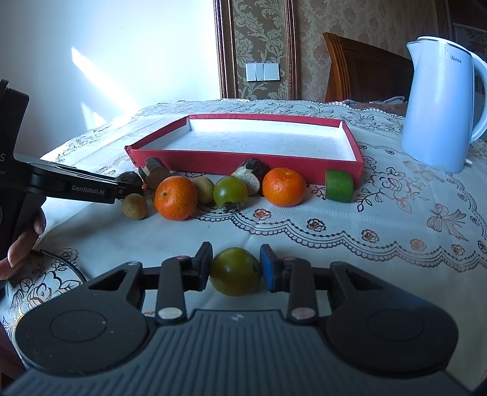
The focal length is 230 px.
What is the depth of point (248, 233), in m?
0.20
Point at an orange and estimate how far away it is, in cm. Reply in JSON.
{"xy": [283, 186], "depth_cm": 21.2}
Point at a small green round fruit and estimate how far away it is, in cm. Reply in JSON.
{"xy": [236, 273], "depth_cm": 11.8}
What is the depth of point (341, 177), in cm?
21.6
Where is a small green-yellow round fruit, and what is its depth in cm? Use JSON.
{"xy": [134, 204], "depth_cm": 21.4}
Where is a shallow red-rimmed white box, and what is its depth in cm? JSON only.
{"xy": [205, 143], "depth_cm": 39.2}
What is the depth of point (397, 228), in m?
0.18
